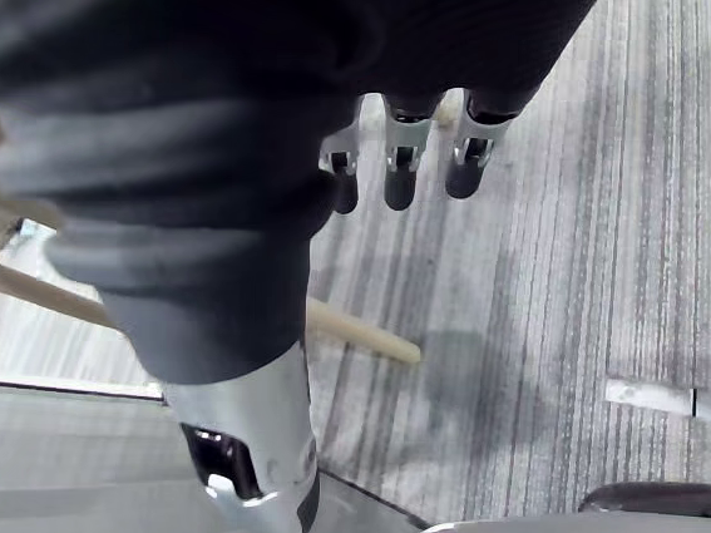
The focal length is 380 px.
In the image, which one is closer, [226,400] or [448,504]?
[226,400]

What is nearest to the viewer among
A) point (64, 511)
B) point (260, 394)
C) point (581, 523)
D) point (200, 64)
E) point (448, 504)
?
point (200, 64)

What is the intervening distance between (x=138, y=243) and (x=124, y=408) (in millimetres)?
741

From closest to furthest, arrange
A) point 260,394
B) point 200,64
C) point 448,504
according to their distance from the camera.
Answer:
point 200,64 → point 260,394 → point 448,504

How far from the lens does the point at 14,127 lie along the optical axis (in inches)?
1.79

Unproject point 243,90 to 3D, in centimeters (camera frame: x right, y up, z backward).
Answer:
(-1.3, 2.0, -4.4)

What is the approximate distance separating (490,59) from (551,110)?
45.5cm

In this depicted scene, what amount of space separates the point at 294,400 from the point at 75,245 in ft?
0.14

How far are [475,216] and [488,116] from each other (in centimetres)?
36.3

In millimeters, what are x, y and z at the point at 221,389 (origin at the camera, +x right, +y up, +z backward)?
(-21, -20, -60)

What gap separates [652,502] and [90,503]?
0.41 m

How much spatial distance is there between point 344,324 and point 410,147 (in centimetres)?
24.1

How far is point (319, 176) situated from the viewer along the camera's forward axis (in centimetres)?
5.8

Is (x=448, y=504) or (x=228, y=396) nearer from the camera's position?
(x=228, y=396)

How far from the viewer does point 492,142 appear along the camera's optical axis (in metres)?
0.15

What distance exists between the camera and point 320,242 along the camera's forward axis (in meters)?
0.65

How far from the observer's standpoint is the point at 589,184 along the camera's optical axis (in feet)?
1.32

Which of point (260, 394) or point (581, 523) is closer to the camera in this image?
point (260, 394)

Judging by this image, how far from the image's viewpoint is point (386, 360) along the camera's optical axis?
48.5cm

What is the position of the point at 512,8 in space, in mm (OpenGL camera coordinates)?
(26, 43, -65)

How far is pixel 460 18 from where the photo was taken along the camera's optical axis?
64 millimetres

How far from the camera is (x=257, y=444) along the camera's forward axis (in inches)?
2.59

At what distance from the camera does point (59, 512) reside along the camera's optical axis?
0.896 feet
